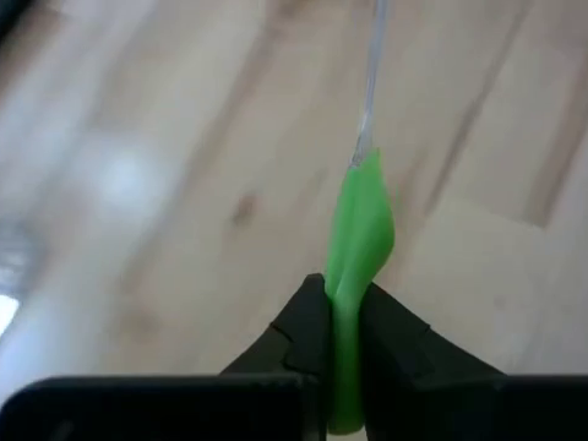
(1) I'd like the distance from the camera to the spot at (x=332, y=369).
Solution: Maybe 8.0 cm.
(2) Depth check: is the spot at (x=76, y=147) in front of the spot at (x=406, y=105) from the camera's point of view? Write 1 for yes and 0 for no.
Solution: 0
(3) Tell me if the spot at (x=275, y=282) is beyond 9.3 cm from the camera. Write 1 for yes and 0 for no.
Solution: 1
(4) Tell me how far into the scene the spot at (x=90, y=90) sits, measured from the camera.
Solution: Looks like 27.1 cm.
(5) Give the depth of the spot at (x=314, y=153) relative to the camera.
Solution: The depth is 19.9 cm.
